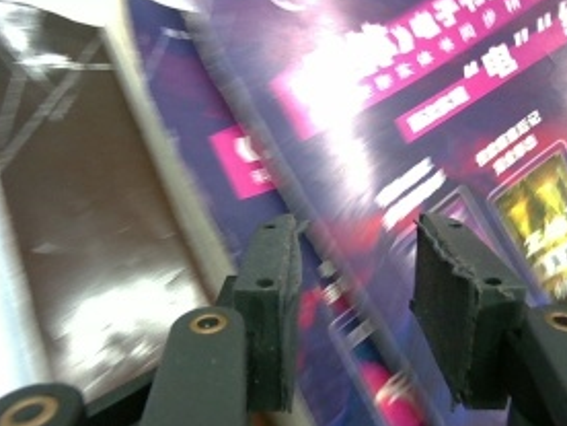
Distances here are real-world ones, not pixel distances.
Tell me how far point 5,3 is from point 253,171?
89 mm

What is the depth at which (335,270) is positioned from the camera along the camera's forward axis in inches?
5.42

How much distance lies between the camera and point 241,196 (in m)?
0.138

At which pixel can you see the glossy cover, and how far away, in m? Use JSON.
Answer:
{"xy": [524, 126], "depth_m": 0.163}

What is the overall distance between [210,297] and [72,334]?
35 mm

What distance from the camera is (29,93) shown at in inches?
5.33

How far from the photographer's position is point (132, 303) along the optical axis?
119mm

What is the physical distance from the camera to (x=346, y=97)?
0.525 ft

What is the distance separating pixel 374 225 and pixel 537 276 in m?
0.068

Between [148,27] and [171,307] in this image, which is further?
[148,27]

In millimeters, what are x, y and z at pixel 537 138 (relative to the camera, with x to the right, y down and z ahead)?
(97, -28, 163)

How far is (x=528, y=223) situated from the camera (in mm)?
159

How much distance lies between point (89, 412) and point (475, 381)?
61mm

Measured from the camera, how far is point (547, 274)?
6.21 inches

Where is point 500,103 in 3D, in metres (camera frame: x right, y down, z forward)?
(0.083, -0.042, 0.164)

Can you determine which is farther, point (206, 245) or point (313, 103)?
point (313, 103)

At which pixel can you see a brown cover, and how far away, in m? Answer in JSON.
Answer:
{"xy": [62, 208], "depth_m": 0.124}

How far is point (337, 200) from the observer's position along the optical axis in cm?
14.7

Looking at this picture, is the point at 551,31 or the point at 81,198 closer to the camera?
the point at 81,198
